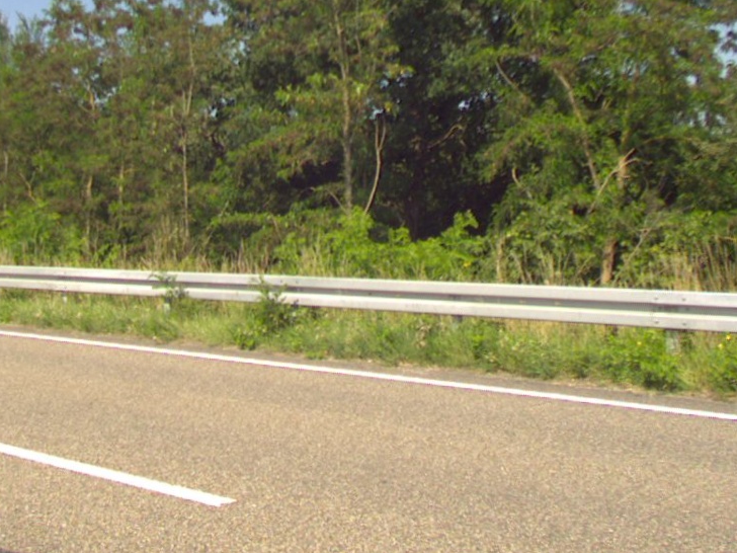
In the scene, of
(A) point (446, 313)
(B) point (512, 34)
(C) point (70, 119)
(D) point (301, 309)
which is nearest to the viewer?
(A) point (446, 313)

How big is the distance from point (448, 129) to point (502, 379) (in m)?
19.7

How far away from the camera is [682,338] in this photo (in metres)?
8.80

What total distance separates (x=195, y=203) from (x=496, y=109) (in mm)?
7790

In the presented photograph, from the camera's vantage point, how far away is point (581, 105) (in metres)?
22.5

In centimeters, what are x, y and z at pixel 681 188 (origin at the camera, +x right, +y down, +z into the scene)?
(812, -232, 2840)

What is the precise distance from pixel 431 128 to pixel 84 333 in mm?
14553

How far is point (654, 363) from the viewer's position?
28.0ft

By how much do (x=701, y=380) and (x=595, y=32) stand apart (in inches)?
519

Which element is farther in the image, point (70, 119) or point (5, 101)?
point (70, 119)

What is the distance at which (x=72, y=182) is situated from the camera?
2809cm

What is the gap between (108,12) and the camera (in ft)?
92.4

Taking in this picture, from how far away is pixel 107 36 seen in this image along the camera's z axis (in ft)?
89.2

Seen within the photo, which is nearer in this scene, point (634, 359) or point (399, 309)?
point (634, 359)

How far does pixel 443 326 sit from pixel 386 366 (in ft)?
2.72

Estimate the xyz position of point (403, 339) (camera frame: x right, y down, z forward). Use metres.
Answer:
(0.30, 0.59, 9.97)

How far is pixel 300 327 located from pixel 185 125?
13.6m

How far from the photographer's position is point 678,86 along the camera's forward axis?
20454mm

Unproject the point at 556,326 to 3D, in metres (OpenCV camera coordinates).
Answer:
(1.83, 0.47, 10.64)

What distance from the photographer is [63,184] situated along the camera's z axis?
25.4m

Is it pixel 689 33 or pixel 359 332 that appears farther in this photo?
pixel 689 33

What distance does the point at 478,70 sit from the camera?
2261cm

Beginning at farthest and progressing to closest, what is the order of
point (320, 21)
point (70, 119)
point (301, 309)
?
1. point (70, 119)
2. point (320, 21)
3. point (301, 309)
